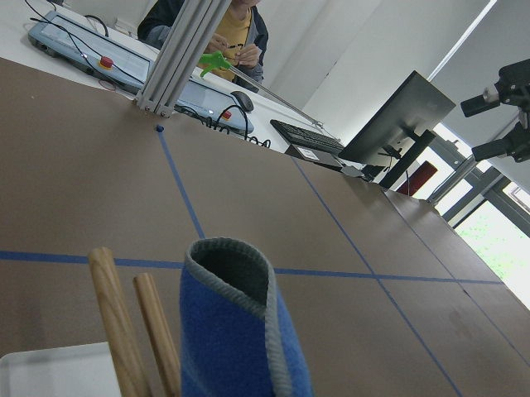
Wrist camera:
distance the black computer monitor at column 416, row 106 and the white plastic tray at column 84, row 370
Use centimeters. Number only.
114.9
